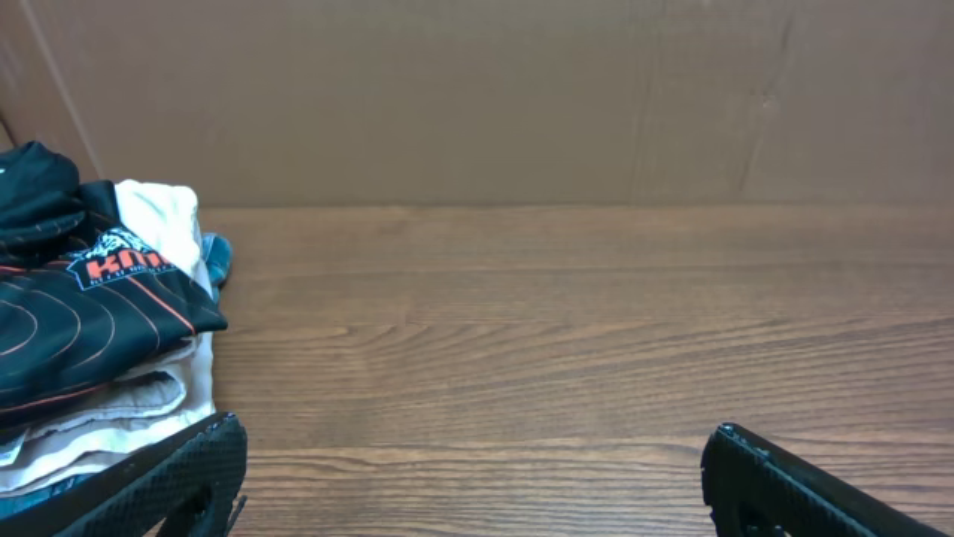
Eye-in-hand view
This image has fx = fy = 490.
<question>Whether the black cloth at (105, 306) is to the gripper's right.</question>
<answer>no</answer>
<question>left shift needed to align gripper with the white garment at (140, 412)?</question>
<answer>yes</answer>
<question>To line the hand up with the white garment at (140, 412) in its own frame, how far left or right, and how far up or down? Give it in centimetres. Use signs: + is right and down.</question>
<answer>(-18.3, 11.1)</answer>
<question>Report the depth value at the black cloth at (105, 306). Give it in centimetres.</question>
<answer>24.2</answer>
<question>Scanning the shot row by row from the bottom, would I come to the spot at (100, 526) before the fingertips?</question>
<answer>yes</answer>
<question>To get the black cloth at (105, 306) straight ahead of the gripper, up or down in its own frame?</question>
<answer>down</answer>
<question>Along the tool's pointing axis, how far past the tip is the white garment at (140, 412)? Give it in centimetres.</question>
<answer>12.8</answer>
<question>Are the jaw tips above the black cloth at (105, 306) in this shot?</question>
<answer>no</answer>
